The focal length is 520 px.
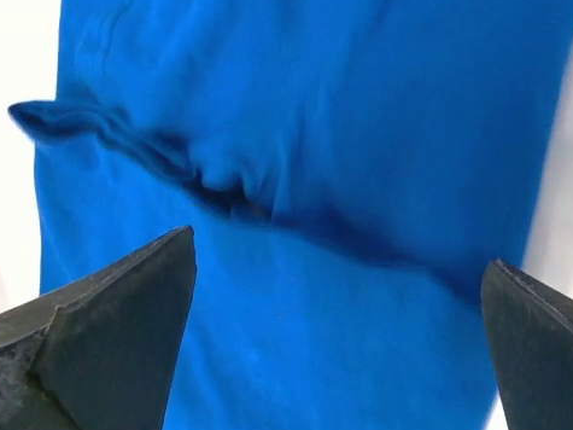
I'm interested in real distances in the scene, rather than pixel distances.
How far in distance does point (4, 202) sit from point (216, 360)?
0.195 meters

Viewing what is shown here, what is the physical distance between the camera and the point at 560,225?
15.6 centimetres

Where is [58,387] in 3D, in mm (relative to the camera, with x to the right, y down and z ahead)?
(-35, 27, 86)

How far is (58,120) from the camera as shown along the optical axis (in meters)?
0.245

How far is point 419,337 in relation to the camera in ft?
0.571

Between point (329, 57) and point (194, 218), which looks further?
point (194, 218)

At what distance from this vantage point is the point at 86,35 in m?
0.242

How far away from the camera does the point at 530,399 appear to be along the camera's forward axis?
105mm

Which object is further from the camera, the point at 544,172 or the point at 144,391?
the point at 544,172

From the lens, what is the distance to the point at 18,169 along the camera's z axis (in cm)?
32.6

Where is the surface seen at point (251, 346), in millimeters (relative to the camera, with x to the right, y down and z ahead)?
(-14, 53, 216)

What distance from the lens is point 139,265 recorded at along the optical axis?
0.412ft

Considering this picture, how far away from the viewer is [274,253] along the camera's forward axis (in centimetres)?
20.1

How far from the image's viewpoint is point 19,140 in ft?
1.051

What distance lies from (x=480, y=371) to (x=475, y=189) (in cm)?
6.0

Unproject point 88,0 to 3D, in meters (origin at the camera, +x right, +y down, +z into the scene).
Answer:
(-0.094, -0.102, 0.257)

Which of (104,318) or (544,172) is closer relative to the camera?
(104,318)

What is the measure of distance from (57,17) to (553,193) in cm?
25.8

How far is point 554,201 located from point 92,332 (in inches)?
5.33

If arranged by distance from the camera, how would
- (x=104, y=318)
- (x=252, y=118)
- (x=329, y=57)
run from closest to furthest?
(x=104, y=318) → (x=329, y=57) → (x=252, y=118)

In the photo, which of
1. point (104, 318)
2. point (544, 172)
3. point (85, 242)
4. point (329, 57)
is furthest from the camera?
point (85, 242)

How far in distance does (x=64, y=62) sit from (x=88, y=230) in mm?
83

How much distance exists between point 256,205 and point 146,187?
0.054 m
